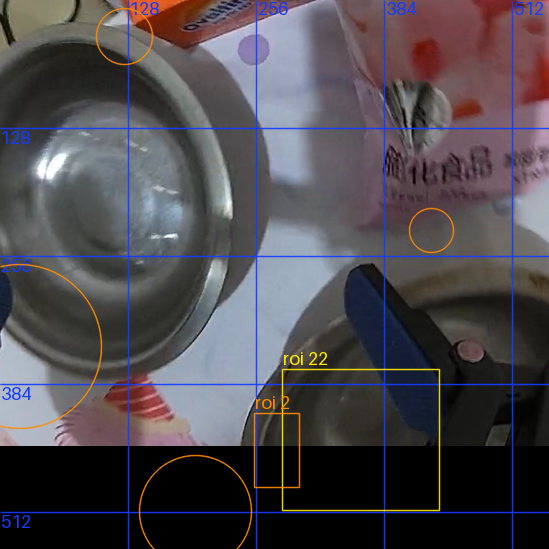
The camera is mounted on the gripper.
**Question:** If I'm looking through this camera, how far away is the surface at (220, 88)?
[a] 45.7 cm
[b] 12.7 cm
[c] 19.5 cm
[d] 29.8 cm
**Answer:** c

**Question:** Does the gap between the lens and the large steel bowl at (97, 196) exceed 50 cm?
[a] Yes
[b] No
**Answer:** b

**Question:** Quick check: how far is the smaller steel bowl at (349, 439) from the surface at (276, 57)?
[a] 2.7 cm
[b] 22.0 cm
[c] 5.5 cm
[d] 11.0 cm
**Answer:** b

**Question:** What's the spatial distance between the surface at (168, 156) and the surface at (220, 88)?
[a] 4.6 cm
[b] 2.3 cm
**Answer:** a

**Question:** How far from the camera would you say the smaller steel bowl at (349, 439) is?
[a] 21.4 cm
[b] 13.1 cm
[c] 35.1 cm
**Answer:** a

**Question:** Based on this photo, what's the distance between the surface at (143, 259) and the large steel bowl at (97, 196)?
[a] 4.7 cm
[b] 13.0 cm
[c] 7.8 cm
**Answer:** a

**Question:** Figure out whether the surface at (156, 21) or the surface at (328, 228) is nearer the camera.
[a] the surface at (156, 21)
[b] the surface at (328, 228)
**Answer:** a

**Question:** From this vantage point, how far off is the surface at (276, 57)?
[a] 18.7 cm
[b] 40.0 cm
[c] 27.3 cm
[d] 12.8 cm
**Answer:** a

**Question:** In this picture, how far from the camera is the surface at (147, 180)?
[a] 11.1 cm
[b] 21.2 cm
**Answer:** b

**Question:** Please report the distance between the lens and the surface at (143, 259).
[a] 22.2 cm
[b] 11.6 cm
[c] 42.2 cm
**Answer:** a

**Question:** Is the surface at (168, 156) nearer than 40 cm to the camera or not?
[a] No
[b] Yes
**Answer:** b

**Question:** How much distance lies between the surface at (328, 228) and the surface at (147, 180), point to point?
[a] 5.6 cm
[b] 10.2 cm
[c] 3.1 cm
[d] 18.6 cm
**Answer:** b

